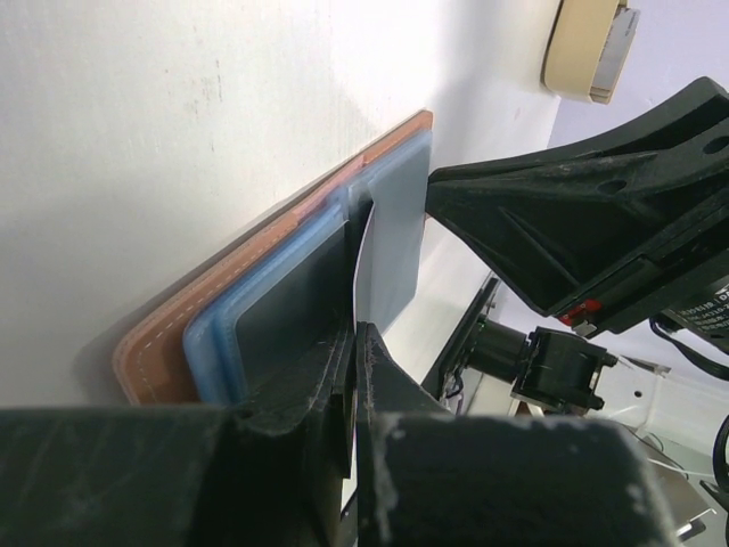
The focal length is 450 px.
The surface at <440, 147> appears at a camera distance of 22.5 cm.
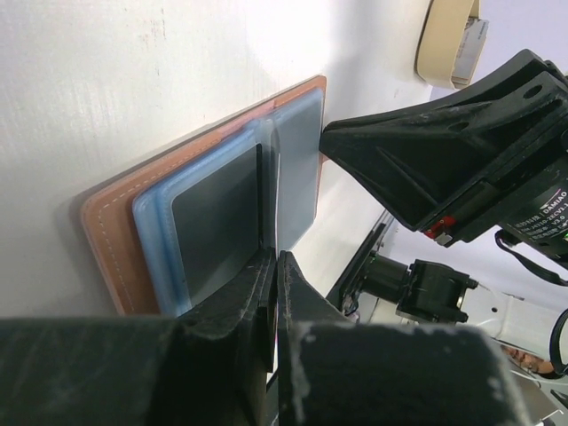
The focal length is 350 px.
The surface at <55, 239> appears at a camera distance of 9.2 cm.
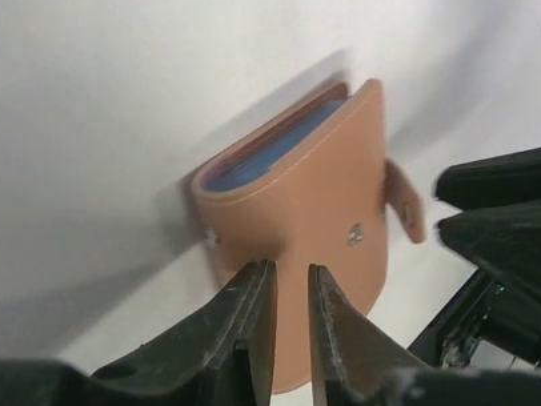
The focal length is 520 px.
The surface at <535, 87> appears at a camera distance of 36.5 cm.
